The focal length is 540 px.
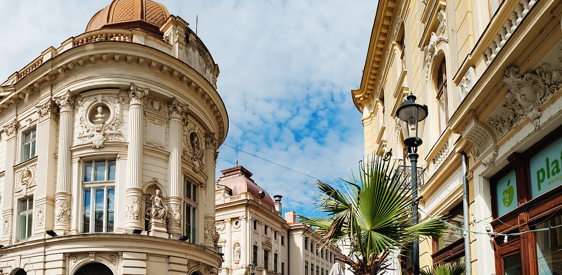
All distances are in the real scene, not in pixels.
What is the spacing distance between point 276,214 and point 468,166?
5289 centimetres

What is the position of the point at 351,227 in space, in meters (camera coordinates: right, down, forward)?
(1.06, 1.34, 8.04)

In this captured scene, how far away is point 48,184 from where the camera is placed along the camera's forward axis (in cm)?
2539

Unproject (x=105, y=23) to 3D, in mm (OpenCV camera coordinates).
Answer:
(-10550, -6819, 32312)

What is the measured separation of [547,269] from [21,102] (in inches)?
1106

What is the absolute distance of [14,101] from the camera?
2923cm

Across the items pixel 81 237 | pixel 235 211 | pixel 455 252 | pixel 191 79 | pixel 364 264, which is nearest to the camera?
pixel 364 264

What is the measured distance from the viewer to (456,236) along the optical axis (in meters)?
12.2

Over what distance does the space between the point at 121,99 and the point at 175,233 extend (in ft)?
23.3

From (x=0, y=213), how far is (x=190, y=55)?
42.8 ft

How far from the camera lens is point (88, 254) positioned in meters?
23.8

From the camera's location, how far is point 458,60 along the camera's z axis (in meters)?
11.4

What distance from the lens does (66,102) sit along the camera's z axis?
26297 mm

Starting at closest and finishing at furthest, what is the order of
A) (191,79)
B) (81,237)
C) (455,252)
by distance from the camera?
1. (455,252)
2. (81,237)
3. (191,79)

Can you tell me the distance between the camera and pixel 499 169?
9445 millimetres

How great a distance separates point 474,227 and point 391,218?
114 inches

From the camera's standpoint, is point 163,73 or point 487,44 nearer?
point 487,44

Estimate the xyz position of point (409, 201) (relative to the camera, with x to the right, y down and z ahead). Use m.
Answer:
(2.17, 1.07, 9.10)

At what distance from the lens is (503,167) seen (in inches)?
365

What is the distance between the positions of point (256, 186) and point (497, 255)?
57.1m

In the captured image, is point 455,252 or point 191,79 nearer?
point 455,252

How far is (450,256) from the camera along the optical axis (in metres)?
12.6
